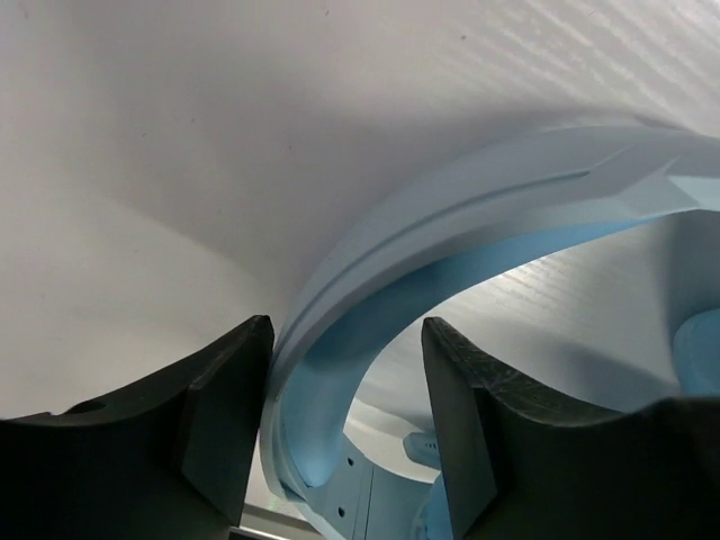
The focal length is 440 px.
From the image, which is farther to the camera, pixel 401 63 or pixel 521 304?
pixel 521 304

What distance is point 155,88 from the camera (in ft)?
0.389

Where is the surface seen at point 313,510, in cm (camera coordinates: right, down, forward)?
(-2.0, 9.1, 17.1)

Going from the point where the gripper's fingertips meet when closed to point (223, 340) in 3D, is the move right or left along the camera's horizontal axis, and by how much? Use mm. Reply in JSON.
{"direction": "left", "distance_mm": 32}

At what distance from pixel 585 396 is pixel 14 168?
224 mm

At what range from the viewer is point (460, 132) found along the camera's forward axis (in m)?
0.119

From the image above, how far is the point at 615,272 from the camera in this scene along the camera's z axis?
0.143 meters

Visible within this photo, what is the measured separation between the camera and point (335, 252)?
5.43 inches

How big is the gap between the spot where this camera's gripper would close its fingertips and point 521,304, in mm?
62

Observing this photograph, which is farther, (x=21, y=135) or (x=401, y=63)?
(x=21, y=135)

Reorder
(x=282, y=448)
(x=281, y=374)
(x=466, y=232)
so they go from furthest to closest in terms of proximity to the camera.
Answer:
(x=282, y=448) → (x=281, y=374) → (x=466, y=232)

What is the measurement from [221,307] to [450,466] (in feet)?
0.336

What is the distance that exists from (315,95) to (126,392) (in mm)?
84

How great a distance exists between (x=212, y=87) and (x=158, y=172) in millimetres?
34

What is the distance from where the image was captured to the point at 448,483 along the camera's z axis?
11.1 centimetres

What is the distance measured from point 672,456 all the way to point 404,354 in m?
0.142

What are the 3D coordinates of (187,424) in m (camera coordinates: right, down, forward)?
(-0.032, 0.027, 0.079)

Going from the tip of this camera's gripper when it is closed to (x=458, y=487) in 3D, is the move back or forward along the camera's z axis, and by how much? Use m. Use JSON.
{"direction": "back", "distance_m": 0.051}

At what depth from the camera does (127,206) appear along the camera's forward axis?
0.469 feet

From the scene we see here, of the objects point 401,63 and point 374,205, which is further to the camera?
point 374,205

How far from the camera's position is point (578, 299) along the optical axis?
0.151 metres

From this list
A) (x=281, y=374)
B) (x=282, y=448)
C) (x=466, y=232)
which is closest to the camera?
(x=466, y=232)

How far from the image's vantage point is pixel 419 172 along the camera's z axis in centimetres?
12.7

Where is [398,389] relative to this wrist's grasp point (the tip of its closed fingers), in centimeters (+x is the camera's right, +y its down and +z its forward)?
(2.1, 3.3, 4.0)

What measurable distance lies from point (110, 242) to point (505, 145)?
0.438 ft

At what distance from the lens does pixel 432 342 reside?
0.131 metres

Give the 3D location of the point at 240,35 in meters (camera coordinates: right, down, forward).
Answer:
(-0.031, -0.060, 0.109)
